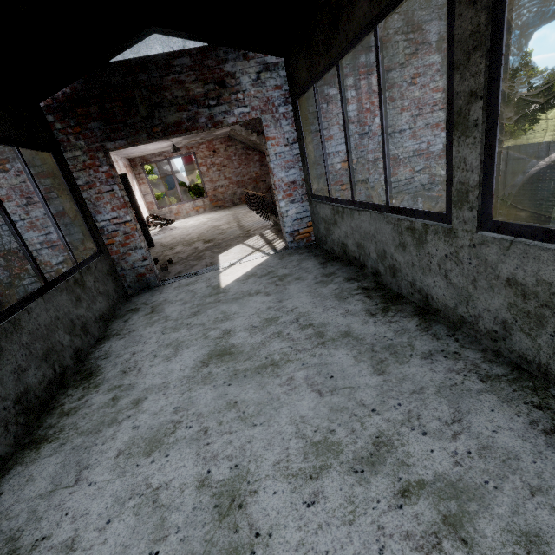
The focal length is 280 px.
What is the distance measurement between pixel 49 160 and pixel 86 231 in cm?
105

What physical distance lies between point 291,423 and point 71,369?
2457 mm

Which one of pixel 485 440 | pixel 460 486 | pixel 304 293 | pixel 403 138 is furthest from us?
pixel 403 138

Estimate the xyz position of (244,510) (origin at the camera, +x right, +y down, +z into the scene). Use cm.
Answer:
(-16, 113, 134)

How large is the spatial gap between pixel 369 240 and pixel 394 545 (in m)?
2.62

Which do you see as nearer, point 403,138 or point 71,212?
point 71,212

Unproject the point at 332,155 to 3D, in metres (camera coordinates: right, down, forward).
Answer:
(0.95, -2.10, 4.77)

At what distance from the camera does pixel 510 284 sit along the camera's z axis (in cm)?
167

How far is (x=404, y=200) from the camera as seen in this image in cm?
534

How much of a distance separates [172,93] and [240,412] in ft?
14.2

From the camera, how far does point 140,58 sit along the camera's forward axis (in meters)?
3.79

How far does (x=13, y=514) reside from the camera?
1578mm

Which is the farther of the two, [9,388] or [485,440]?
[9,388]

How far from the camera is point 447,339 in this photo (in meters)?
2.11

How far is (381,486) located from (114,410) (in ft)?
6.51

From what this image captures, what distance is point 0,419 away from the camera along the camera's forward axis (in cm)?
197

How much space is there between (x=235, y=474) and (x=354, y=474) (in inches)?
24.9

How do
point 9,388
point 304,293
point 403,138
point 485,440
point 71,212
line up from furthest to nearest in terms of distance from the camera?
1. point 403,138
2. point 71,212
3. point 304,293
4. point 9,388
5. point 485,440

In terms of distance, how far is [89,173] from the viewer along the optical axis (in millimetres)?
4090

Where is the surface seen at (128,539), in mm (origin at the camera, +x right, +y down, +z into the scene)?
(-715, 1262, 1335)

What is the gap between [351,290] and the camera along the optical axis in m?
3.15

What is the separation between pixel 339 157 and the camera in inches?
189
